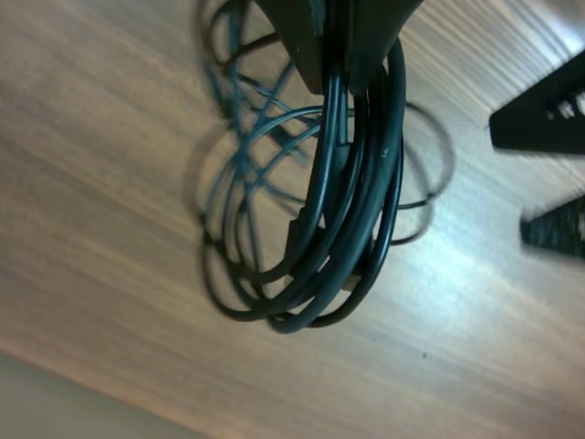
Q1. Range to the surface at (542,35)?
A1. around 373 mm

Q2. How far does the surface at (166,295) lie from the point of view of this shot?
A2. around 467 mm

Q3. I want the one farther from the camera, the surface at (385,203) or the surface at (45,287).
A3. the surface at (45,287)

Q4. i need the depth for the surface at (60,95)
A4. around 403 mm

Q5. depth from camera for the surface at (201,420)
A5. around 521 mm

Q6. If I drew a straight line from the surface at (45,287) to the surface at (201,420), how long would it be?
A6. around 246 mm

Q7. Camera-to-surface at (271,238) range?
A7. around 444 mm

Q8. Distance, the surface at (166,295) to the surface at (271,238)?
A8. around 139 mm

